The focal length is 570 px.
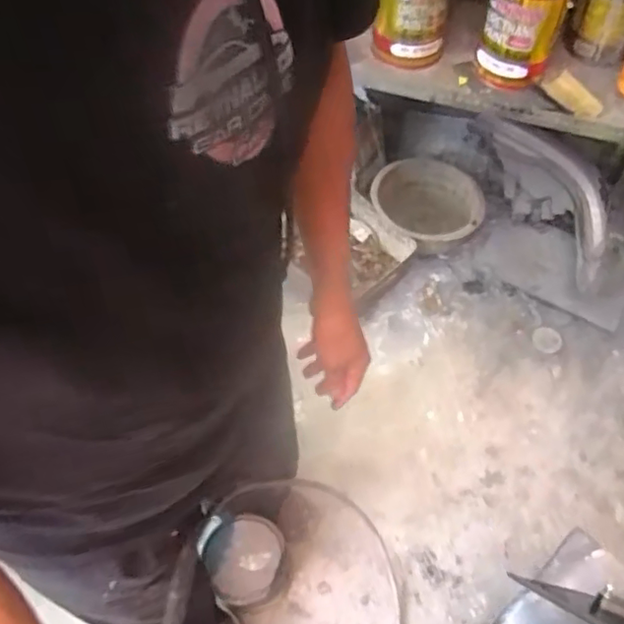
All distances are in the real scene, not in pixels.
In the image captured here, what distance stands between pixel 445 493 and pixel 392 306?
505 mm

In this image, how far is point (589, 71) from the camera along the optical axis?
1.251 meters

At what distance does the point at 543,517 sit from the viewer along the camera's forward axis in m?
1.242

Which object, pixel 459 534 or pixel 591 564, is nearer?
pixel 591 564

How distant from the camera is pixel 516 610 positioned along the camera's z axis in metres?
0.638

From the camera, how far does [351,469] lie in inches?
51.78

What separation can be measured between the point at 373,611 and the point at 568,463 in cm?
57.5

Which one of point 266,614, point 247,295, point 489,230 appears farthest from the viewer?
point 489,230

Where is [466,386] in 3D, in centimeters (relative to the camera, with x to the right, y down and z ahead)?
(39.7, 19.3, 142.2)

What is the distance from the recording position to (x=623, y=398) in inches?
53.77

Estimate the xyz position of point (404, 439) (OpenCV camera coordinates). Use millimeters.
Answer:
(227, 314, 1357)

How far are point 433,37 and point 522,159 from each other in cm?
45.2

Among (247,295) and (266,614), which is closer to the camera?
(247,295)

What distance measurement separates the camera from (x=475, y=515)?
1.248m

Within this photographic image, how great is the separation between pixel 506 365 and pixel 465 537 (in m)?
0.460

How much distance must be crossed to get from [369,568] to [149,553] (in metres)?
0.761

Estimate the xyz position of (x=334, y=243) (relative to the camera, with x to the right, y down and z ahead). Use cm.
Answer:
(2.5, -6.7, 58.7)

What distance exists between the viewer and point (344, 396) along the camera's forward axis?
2.259ft

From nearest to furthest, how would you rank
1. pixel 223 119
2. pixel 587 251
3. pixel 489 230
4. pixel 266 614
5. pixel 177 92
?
pixel 177 92, pixel 223 119, pixel 266 614, pixel 587 251, pixel 489 230

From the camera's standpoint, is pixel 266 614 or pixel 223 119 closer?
pixel 223 119

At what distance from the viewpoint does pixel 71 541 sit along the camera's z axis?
1.794 feet

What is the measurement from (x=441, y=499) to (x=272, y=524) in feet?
1.386

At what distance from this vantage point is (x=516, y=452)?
1.335 metres
